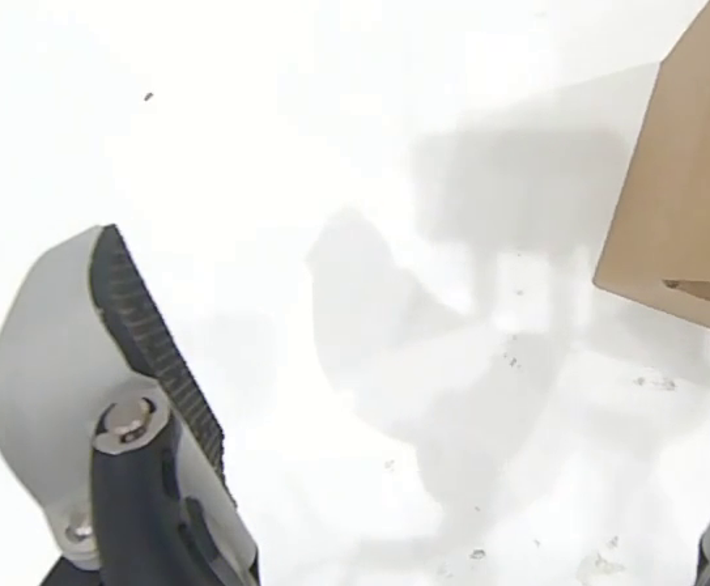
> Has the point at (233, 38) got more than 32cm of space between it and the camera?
no
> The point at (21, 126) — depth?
about 23.7cm
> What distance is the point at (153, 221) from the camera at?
about 22.7cm
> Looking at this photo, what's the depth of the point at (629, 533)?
about 19.6cm
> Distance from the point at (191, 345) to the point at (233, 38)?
about 10.6cm
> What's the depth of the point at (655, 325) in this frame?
about 19.2cm
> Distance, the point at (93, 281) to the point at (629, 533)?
about 17.9cm
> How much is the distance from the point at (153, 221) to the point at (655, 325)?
about 17.3cm
